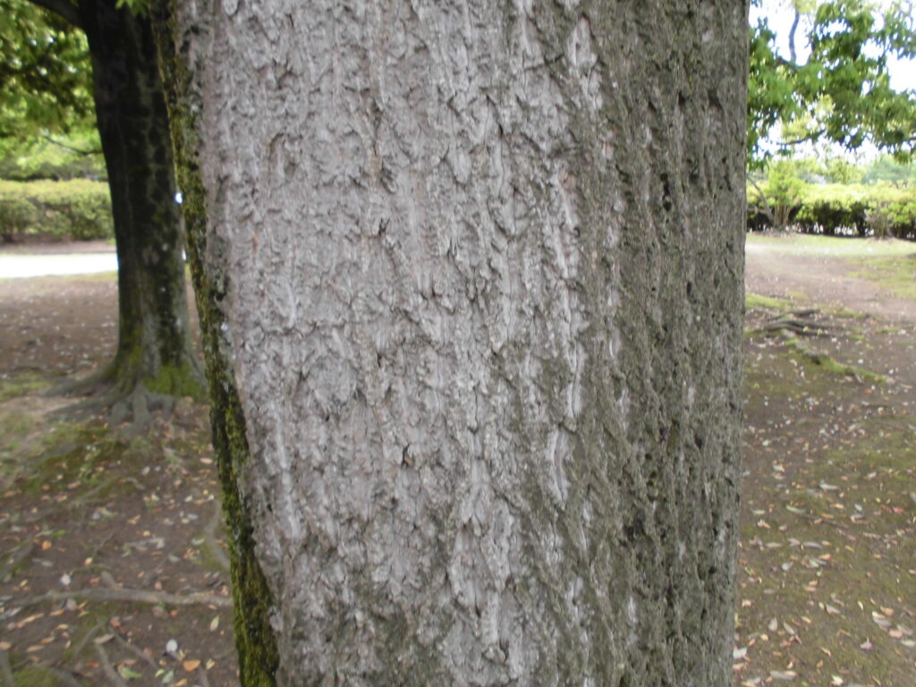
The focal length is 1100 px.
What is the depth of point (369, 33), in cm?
202.3
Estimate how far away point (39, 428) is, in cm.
501.4
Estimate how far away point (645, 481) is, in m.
2.14
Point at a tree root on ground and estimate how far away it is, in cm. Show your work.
Pixel: (129, 597)
Edge pixels: (17, 600), (230, 598)
Size in pixels = sqrt((230 - 17)^2 + (600 - 598)^2) = 213 px
Physical size: about 74.6 cm
Depth = focal length * physical size / size in pixels = 1100 * 74.6 / 213 = 385.3 cm
